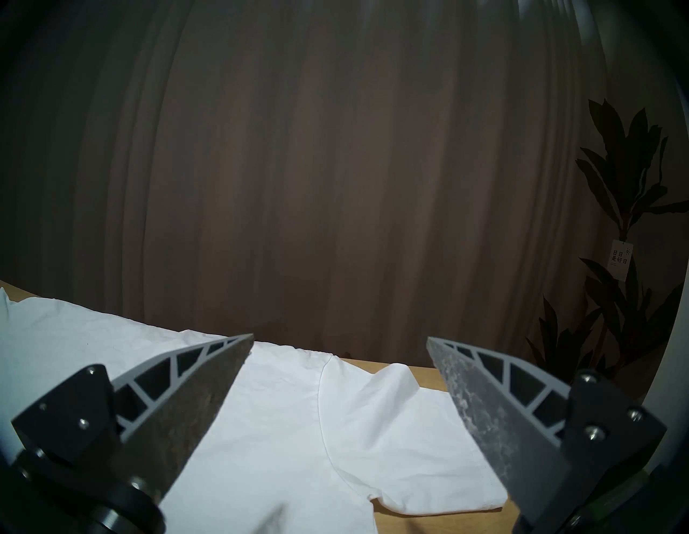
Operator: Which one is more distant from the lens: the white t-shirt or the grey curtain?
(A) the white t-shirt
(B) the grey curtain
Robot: B
